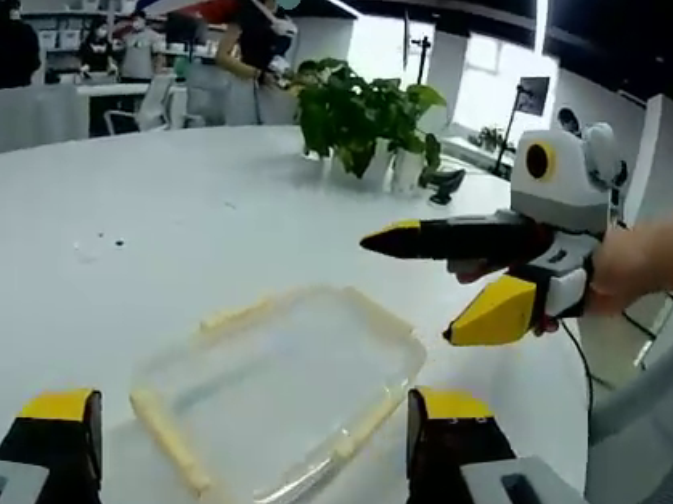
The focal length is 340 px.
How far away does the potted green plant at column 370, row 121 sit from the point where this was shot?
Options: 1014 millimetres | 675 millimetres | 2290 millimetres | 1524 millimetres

675 millimetres

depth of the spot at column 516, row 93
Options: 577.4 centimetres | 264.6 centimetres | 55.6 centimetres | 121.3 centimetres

264.6 centimetres

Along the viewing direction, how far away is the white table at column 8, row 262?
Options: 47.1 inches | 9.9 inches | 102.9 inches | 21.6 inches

9.9 inches

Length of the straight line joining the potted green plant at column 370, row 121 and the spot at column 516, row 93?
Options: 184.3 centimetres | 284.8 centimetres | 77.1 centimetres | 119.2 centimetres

284.8 centimetres

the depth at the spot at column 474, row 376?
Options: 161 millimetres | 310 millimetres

310 millimetres

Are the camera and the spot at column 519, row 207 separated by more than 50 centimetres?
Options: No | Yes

No

